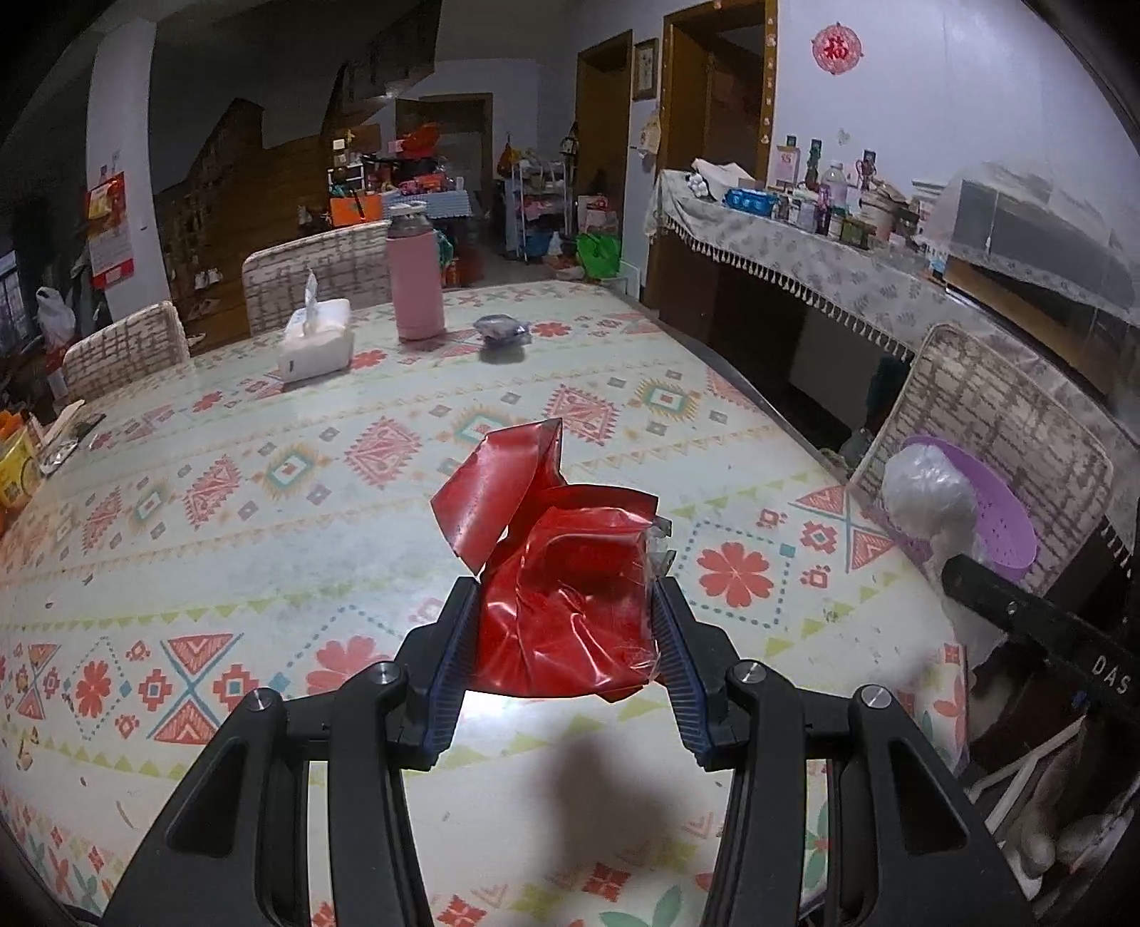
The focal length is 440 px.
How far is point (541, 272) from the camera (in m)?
3.43
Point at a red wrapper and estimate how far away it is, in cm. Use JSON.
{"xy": [563, 619], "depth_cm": 10.6}
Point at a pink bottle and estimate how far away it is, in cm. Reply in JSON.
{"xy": [413, 249], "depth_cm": 47.4}
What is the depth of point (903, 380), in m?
1.04
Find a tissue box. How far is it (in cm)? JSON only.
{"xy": [322, 352], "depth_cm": 46.2}
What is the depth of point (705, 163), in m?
1.47
